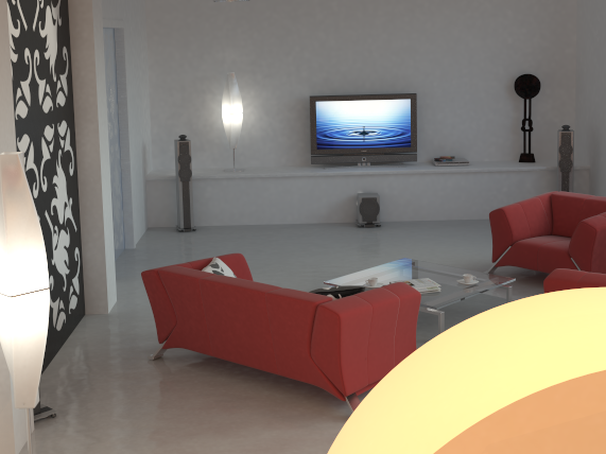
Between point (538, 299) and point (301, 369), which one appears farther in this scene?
point (301, 369)

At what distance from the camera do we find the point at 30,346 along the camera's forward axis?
498 centimetres

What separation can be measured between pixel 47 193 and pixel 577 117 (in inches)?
298

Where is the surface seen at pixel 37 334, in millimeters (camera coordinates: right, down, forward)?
(-1403, 567, 4995)

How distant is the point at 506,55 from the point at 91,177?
6273mm

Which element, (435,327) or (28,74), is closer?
(28,74)

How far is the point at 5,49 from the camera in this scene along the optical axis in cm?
528

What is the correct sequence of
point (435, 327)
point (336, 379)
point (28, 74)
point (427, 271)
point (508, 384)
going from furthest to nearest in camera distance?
1. point (427, 271)
2. point (435, 327)
3. point (28, 74)
4. point (336, 379)
5. point (508, 384)

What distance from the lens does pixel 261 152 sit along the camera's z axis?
12.2 metres

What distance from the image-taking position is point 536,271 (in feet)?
30.5

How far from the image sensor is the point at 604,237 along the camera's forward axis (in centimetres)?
827

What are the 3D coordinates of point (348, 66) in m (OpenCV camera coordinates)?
(0.59, -2.07, 12.02)

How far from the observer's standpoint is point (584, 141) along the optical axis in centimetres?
1187

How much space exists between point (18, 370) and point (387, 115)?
7702 mm

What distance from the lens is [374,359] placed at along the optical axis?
6.07 metres

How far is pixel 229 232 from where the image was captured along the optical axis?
1136 cm

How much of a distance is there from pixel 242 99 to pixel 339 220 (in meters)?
2.01

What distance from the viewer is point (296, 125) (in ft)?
39.9

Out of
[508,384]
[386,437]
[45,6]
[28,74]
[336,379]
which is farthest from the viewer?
[45,6]

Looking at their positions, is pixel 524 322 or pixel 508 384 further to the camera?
pixel 524 322

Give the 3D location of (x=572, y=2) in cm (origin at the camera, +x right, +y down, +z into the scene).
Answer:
(343, -286, 1190)

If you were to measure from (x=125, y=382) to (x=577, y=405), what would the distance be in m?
5.14

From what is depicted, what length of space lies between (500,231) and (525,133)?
3481mm
